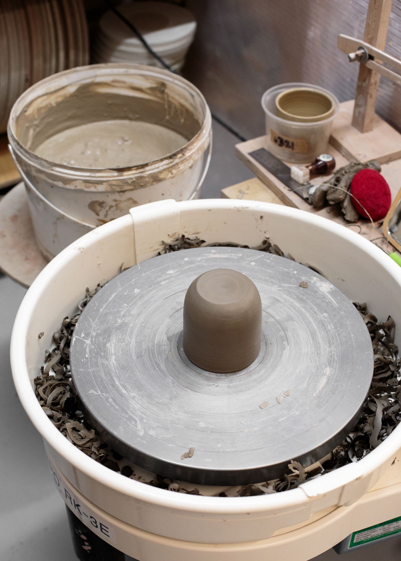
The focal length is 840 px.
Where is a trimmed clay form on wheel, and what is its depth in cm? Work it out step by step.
Position in the image: (222, 321)
Edge pixels: (221, 372), (223, 268)
Size in pixels = sqrt((223 - 221)^2 + (372 - 268)^2) = 104 px
Physical size: about 10.1 cm
Depth = focal length * physical size / size in pixels = 840 * 10.1 / 104 = 81.6 cm
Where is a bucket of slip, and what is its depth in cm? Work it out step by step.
Position in the image: (110, 141)
Edge pixels: (13, 152), (210, 129)
Size in pixels = sqrt((210 - 13)^2 + (152 - 129)^2) = 198 px
Physical size: about 30.3 cm
Depth = focal length * physical size / size in pixels = 840 * 30.3 / 198 = 128.5 cm
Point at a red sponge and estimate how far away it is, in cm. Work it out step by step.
Position in the image: (371, 194)
Edge pixels: (362, 169), (379, 219)
Size in pixels = sqrt((379 - 362)^2 + (219 - 169)^2) = 53 px
Physical size: about 6.6 cm
Depth = focal length * physical size / size in pixels = 840 * 6.6 / 53 = 104.6 cm
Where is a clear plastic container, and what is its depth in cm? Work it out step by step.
Position in the image: (295, 132)
Edge pixels: (271, 87), (313, 159)
Size in pixels = sqrt((313 - 271)^2 + (159 - 87)^2) = 83 px
Physical size: about 11.6 cm
Depth = focal length * physical size / size in pixels = 840 * 11.6 / 83 = 117.4 cm
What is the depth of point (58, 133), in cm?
134.3
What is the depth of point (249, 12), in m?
1.496
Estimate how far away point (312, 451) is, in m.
0.803
